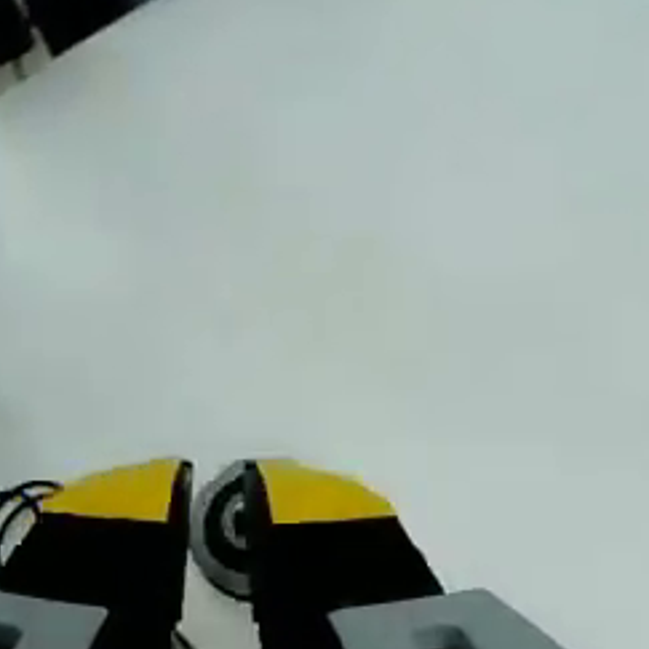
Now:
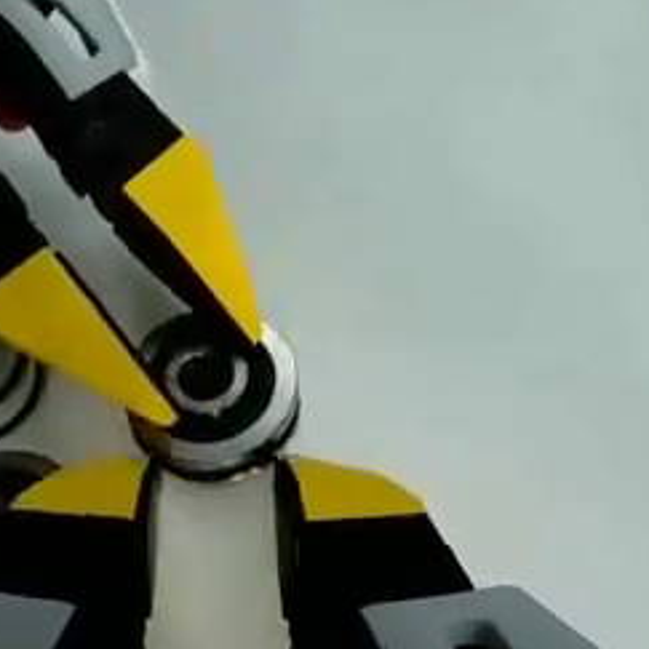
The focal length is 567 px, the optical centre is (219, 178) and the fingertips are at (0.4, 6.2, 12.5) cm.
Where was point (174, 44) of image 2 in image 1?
[144, 173]
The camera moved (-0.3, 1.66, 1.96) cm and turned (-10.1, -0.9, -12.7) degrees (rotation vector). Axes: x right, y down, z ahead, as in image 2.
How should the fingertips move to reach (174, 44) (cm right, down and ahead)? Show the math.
Same point in image 1: (144, 173)
Lens distortion: too large to triangulate
Depth by eye ~ 28.2 cm
Right of the camera ~ -2.2 cm
Down from the camera ~ -6.9 cm
From the fingertips = (right, down, depth) - fingertips = (-2.2, -6.9, 28.2) - (0.4, 6.2, 12.5) = (-2.6, -13.1, 15.7) cm
Between the fingers? no
